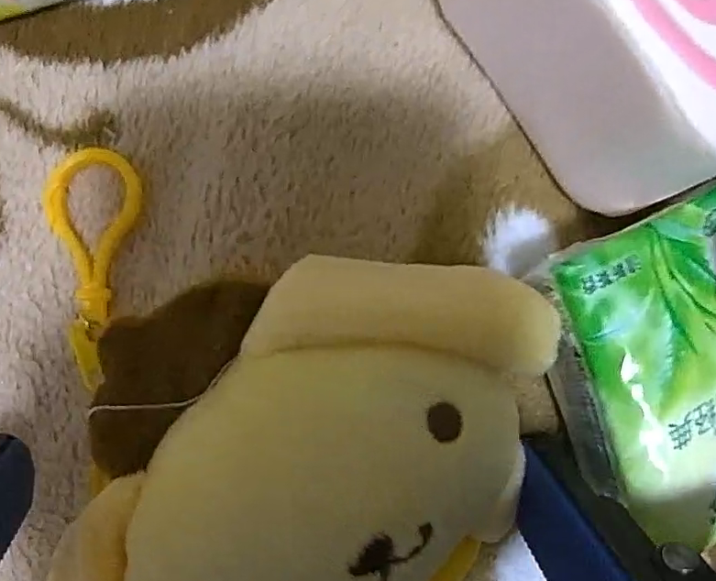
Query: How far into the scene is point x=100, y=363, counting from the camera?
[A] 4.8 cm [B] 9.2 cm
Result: [B]
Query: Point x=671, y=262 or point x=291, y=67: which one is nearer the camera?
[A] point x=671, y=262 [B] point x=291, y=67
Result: [A]
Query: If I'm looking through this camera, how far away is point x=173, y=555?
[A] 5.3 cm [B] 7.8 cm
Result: [B]
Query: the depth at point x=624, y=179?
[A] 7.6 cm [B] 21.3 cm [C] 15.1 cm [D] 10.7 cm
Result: [D]
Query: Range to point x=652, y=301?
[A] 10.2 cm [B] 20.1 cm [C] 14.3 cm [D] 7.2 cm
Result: [A]
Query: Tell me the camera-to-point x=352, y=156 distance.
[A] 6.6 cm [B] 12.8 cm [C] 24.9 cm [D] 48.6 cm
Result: [B]
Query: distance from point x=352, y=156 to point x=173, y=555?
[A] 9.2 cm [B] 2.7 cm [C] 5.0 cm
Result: [A]
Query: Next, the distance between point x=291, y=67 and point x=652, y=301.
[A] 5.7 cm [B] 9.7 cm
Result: [B]
